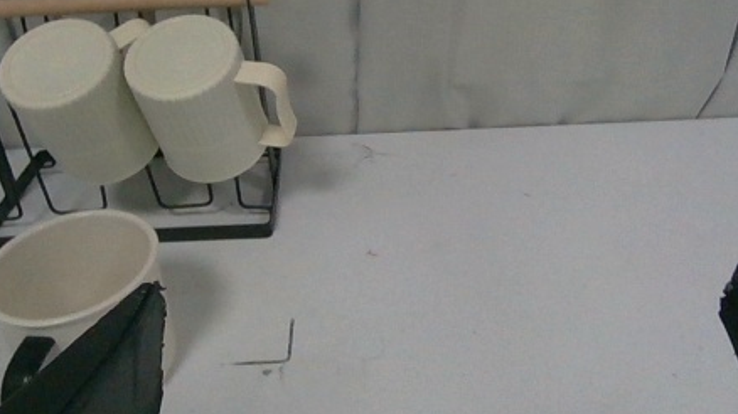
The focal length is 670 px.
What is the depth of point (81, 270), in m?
0.415
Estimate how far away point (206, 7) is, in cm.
47.9
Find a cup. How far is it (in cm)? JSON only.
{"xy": [191, 81], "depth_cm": 41.6}
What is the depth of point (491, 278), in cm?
46.9
